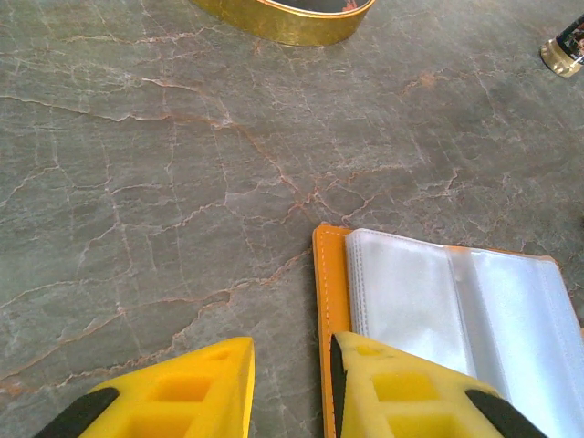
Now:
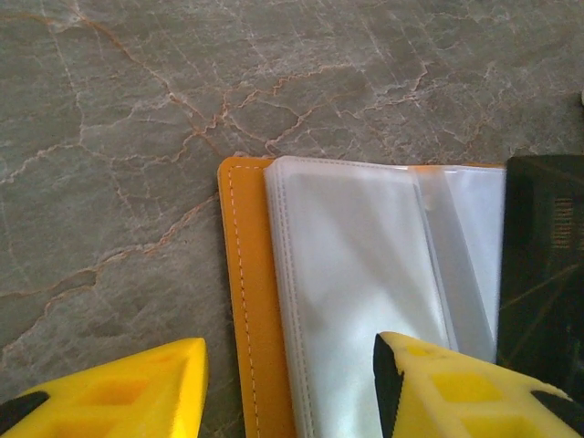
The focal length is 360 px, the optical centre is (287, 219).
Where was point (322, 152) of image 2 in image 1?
[380, 228]
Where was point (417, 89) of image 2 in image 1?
[449, 188]
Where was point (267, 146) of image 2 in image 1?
[343, 219]
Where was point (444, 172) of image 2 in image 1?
[471, 253]
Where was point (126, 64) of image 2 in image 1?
[255, 154]
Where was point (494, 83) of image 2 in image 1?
[508, 188]
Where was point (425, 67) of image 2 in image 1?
[456, 171]
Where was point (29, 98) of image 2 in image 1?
[197, 171]
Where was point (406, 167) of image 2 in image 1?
[442, 245]
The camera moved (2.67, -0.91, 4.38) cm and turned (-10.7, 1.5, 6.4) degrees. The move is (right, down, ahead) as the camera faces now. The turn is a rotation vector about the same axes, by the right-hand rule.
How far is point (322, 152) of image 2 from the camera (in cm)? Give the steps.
In image 1: (380, 228)
Lens distortion: small
Without the rotation = (380, 228) rotated by (10.7, -1.5, -6.4) degrees = (368, 150)
Shift in x = 368 - 322 = 46 px
Pixels from centre = 368 - 287 = 81 px
Depth = (focal length · move right - pixels from centre · move ahead) / shift = (360 · 2.67 - 81 · 4.38) / 46 = (961.2 - 354.78) / 46 = 606.42 / 46 = 13.2 cm
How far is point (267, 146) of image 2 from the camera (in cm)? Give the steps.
In image 1: (343, 219)
Lens distortion: small
Without the rotation = (343, 219) rotated by (10.7, -1.5, -6.4) degrees = (330, 145)
Shift in x = 330 - 267 = 63 px
Pixels from centre = 330 - 287 = 43 px
Depth = (focal length · move right - pixels from centre · move ahead) / shift = (360 · 2.67 - 43 · 4.38) / 63 = (961.2 - 188.34) / 63 = 772.86 / 63 = 12.3 cm
